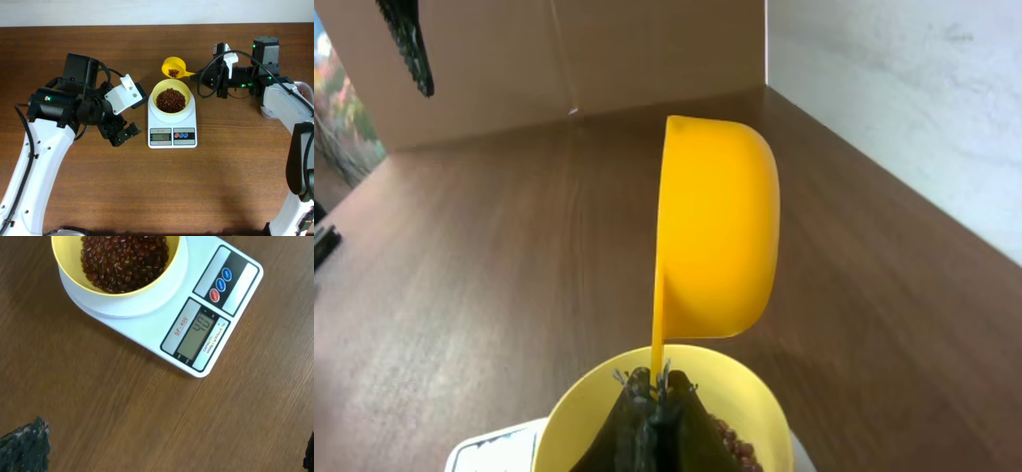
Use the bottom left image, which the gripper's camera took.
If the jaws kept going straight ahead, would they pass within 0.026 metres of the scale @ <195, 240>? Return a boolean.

false

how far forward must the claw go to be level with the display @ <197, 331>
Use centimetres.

21.6

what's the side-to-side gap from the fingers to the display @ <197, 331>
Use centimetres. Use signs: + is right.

1.7

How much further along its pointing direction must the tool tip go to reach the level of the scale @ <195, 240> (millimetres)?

271

